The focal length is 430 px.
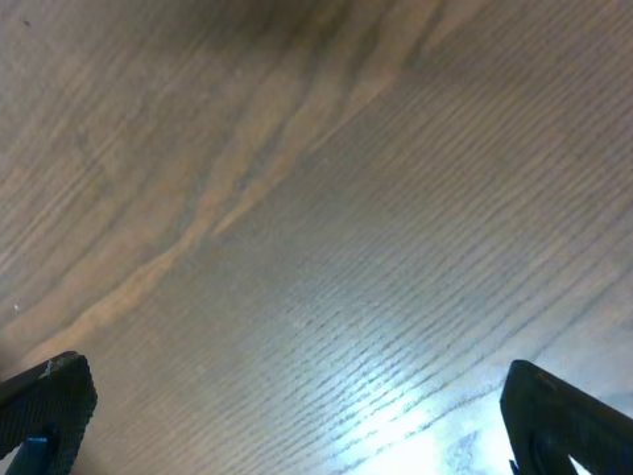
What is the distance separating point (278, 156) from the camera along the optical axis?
241mm

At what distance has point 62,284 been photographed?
273 mm

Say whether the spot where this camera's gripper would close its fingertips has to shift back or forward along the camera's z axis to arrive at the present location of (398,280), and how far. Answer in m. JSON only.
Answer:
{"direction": "forward", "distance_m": 0.147}

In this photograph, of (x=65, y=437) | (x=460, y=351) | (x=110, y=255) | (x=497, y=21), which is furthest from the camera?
(x=110, y=255)

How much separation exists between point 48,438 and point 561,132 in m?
0.241

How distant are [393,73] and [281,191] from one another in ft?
0.285

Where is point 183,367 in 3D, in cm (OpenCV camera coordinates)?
(-8.5, 8.3, 26.9)

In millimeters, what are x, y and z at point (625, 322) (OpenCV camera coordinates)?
(159, 44, 228)

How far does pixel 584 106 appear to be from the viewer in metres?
0.216

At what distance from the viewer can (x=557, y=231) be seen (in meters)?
0.226

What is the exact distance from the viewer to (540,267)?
230 millimetres

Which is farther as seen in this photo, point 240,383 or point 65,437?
point 240,383

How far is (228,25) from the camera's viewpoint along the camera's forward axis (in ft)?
0.766

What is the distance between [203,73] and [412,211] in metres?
0.140

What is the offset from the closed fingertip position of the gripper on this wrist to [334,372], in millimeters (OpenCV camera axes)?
(16, 46, 160)

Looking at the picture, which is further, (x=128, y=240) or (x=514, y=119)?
(x=128, y=240)

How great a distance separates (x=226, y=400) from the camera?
0.268m

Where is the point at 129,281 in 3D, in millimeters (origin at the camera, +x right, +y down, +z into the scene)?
(-119, 28, 266)

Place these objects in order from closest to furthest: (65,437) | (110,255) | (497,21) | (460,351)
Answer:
(65,437) < (497,21) < (460,351) < (110,255)

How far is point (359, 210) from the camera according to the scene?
239mm

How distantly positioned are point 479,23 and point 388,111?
0.060 m

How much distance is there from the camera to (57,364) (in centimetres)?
8.3

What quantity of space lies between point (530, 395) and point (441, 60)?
0.601 feet

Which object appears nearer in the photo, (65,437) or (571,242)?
(65,437)

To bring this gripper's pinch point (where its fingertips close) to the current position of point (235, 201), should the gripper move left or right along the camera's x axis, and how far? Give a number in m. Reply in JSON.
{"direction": "left", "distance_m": 0.042}

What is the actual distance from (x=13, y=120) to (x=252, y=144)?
160 millimetres

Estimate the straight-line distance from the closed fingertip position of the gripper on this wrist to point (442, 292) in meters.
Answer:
0.162
